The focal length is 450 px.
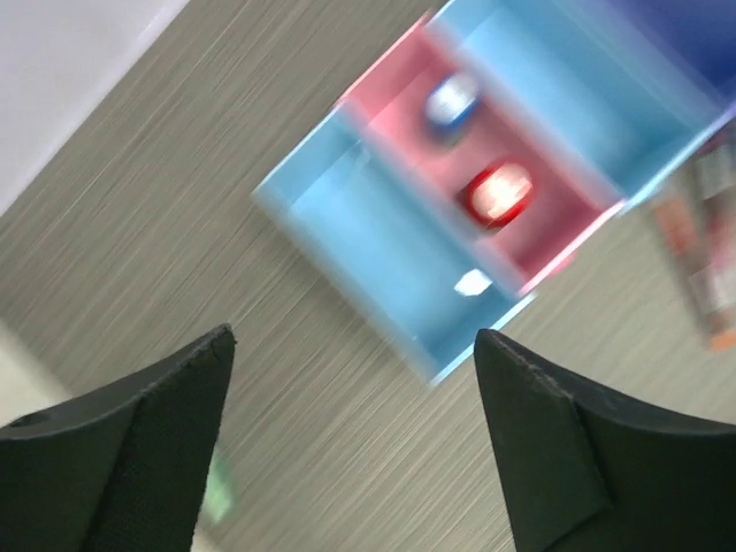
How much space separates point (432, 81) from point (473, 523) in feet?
1.093

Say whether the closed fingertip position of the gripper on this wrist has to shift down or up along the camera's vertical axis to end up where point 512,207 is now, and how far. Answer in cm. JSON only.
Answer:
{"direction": "up", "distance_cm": 6.0}

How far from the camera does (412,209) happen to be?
13.48 inches

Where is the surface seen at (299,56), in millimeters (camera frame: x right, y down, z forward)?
(-55, -176, 356)

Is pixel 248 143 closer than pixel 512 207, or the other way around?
pixel 512 207

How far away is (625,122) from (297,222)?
0.253 metres

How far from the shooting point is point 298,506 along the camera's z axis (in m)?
0.352

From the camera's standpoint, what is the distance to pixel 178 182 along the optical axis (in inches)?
14.33

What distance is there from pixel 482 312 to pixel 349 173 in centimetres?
14.5

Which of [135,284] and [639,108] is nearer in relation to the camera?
[639,108]

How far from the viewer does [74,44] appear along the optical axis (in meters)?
0.320

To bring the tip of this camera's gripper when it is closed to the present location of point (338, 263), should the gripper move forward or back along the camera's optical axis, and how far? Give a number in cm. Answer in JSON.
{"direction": "forward", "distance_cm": 19.9}

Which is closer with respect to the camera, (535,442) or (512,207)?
(535,442)

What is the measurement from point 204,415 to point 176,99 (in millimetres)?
327

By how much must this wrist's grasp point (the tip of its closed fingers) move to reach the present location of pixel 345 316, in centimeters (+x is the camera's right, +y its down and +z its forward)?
(-1.5, 1.1, 20.1)

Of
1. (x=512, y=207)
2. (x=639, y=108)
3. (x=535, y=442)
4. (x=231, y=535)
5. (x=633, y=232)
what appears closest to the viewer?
(x=535, y=442)

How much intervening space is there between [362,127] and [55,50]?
22.5cm

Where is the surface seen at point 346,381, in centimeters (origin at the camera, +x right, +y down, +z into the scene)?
(-1.7, 7.9, 34.9)

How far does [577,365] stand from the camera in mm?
333

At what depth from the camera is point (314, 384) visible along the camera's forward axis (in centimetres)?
35.2

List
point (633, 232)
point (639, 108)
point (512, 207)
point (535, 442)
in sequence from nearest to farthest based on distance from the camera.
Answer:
point (535, 442), point (512, 207), point (639, 108), point (633, 232)

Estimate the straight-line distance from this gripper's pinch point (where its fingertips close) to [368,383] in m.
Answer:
0.208

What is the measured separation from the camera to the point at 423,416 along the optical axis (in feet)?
1.127

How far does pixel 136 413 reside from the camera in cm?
8.2

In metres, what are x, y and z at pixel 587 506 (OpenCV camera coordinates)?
(0.038, 0.040, 0.078)

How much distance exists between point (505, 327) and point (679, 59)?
233mm

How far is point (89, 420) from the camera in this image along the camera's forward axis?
7.2 cm
